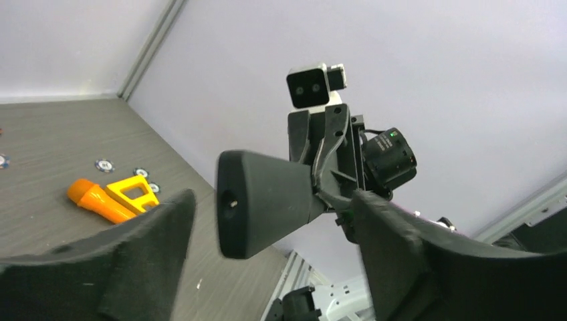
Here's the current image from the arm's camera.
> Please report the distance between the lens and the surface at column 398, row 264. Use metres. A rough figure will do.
0.10
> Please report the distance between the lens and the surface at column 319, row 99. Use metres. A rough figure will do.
0.32
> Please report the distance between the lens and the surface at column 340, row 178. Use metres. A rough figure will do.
0.25
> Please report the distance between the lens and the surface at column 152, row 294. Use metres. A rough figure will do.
0.10
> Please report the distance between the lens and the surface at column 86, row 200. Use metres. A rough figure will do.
0.53
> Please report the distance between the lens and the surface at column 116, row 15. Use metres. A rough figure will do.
0.69
